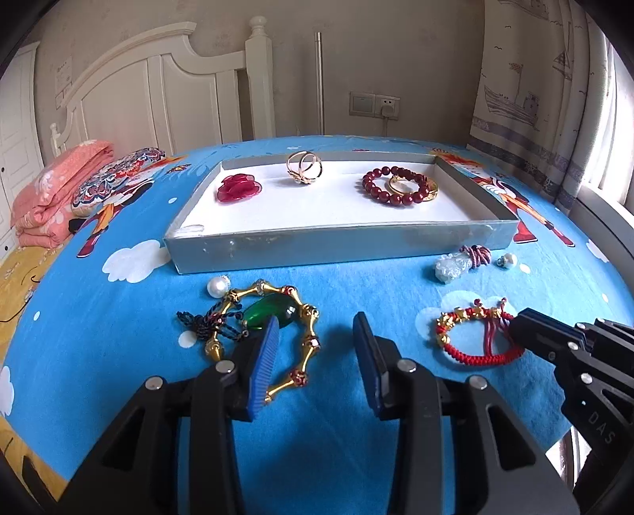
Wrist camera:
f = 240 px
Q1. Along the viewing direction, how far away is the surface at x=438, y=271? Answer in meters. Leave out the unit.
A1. 0.151

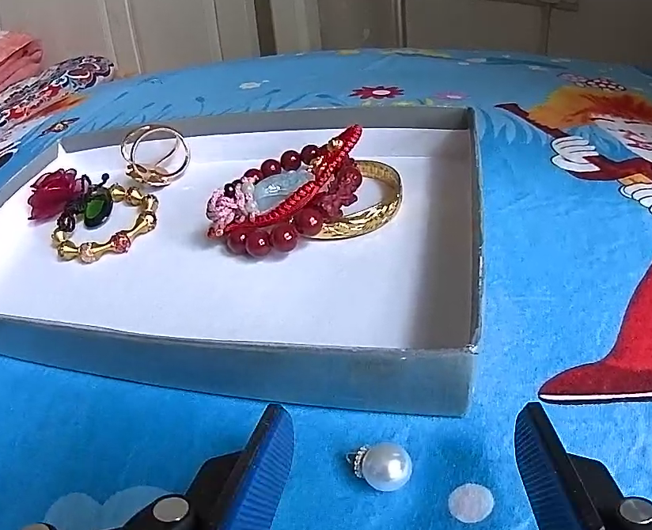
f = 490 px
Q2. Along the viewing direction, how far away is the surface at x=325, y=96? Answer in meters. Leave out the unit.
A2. 0.378

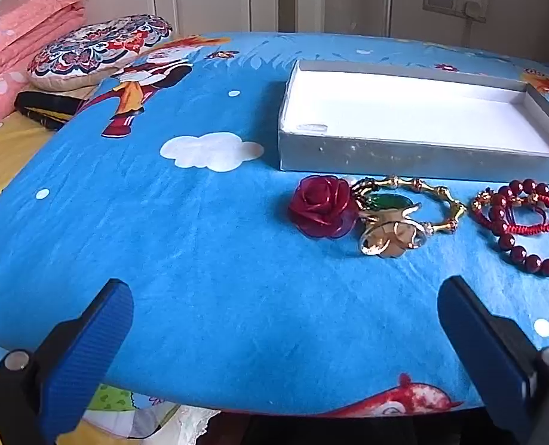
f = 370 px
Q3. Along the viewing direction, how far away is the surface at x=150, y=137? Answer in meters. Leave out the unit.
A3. 0.324

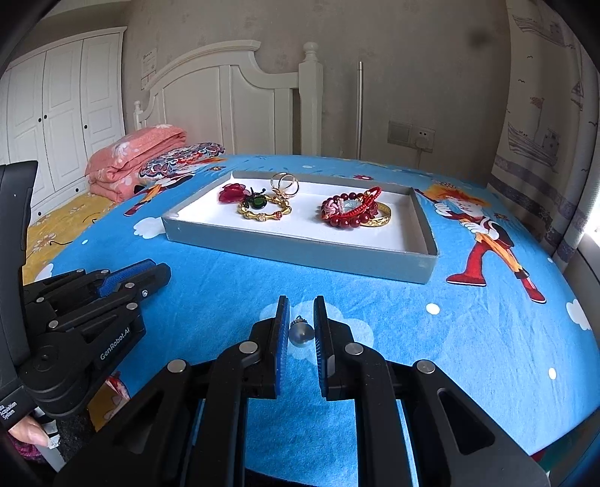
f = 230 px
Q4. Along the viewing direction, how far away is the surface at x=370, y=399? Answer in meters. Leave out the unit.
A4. 0.051

